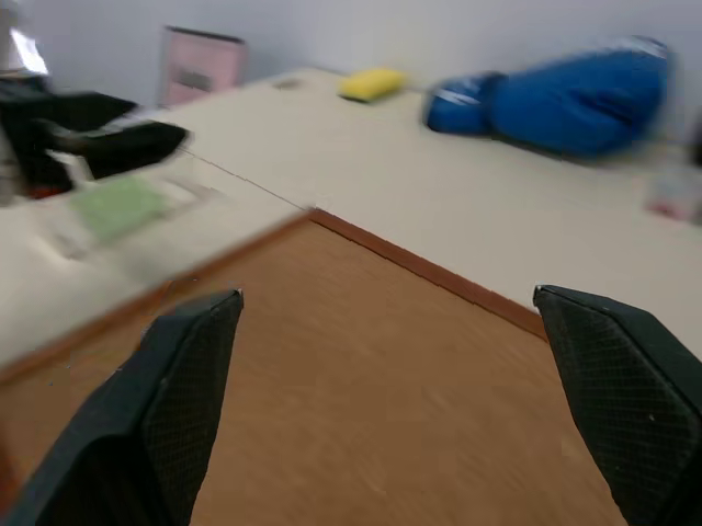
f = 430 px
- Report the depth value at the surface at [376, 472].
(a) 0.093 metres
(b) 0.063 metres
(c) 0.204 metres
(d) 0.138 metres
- (c)
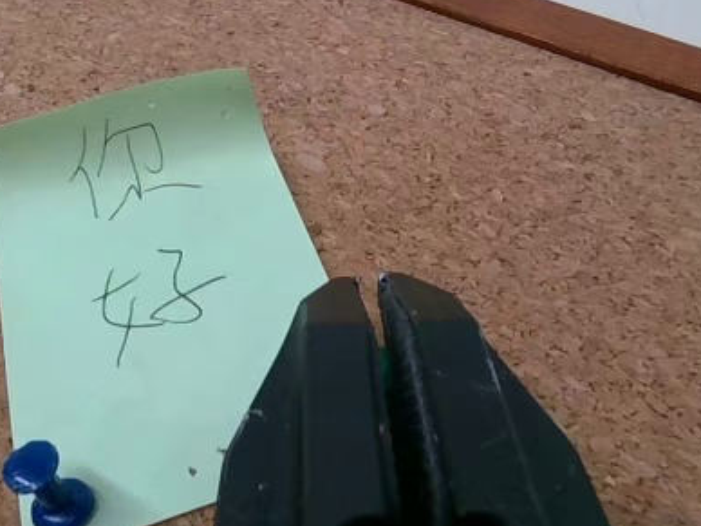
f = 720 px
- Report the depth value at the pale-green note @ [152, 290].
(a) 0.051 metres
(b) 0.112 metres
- (b)
